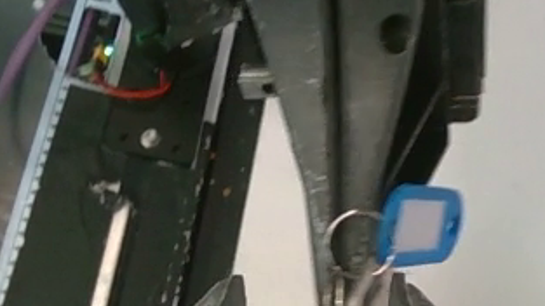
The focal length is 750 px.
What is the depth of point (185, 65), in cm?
59.1
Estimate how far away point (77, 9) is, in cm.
60.5
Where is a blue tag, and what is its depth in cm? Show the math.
Location: (422, 209)
Endpoints: (416, 265), (424, 187)
Size in the image = sqrt((424 - 416)^2 + (265 - 187)^2) = 78 px
Real size: about 2.1 cm
Depth = focal length * real size / size in the image = 750 * 2.1 / 78 = 20.2 cm
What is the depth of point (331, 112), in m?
0.19
